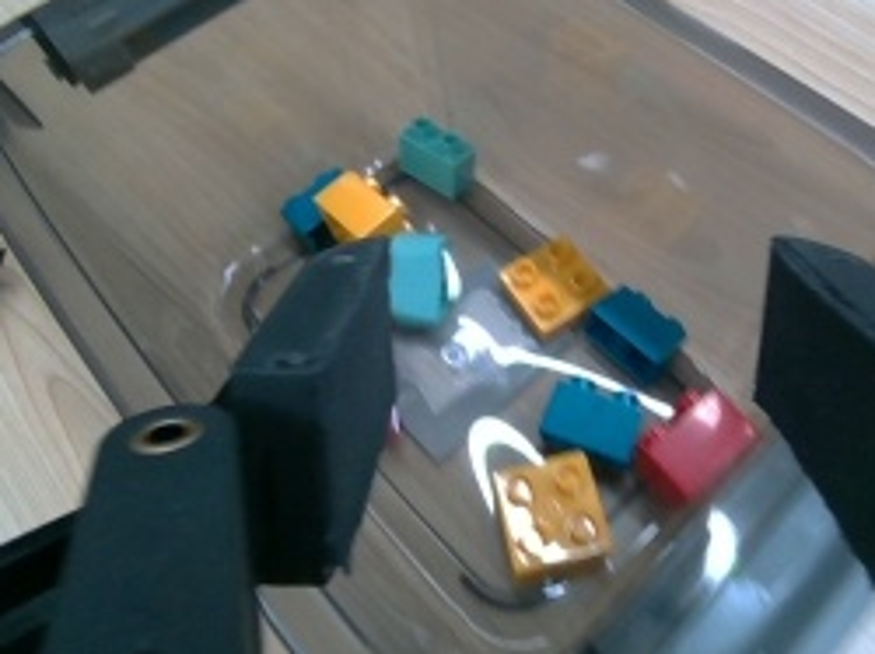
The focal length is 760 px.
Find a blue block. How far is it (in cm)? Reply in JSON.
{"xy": [635, 333], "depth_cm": 27.5}
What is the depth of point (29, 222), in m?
0.179
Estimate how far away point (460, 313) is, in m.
0.304
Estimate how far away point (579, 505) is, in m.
0.241
